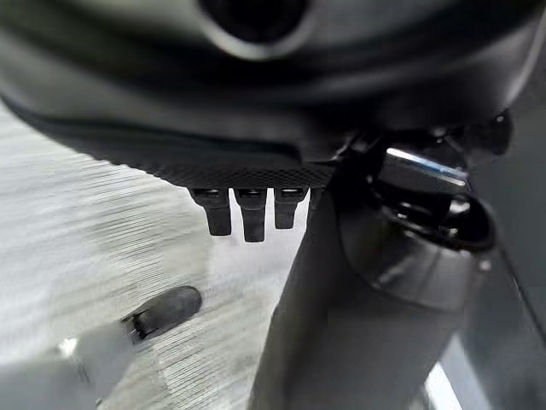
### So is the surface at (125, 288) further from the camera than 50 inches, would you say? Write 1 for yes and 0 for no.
0

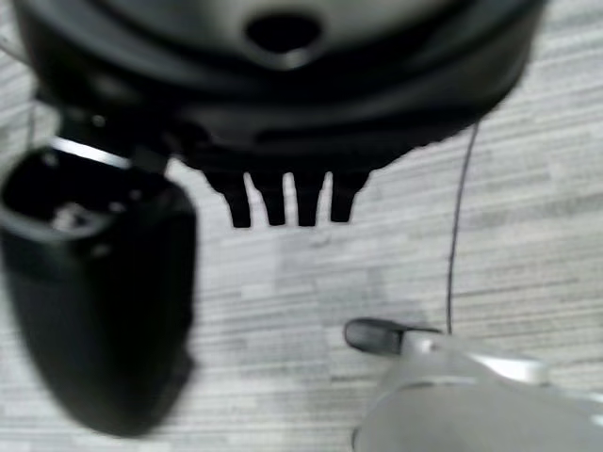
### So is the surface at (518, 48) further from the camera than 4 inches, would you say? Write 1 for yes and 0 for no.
0

